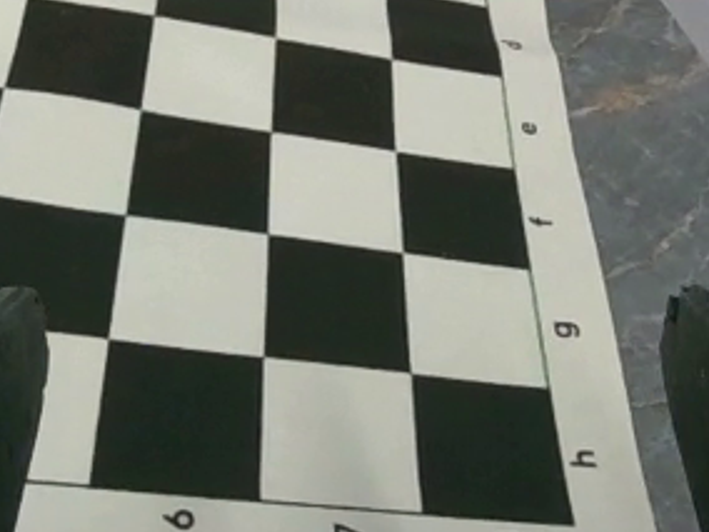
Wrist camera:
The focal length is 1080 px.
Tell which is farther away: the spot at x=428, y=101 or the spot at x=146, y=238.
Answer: the spot at x=428, y=101
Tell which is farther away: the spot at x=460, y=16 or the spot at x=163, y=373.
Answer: the spot at x=460, y=16
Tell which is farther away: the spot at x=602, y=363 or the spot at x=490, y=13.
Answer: the spot at x=490, y=13
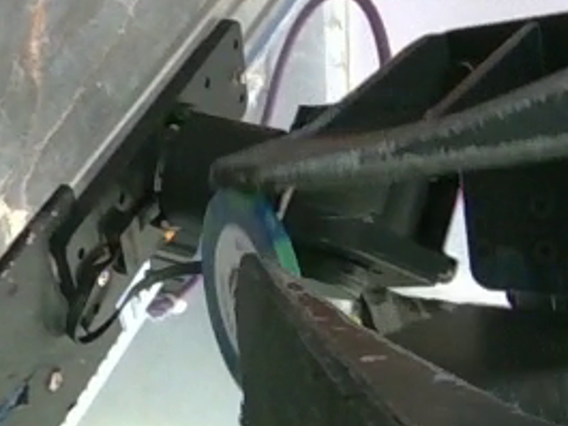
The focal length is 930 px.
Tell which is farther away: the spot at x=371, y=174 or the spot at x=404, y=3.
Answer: the spot at x=404, y=3
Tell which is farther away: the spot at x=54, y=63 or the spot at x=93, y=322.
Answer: the spot at x=93, y=322
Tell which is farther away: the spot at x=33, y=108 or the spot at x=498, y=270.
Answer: the spot at x=33, y=108
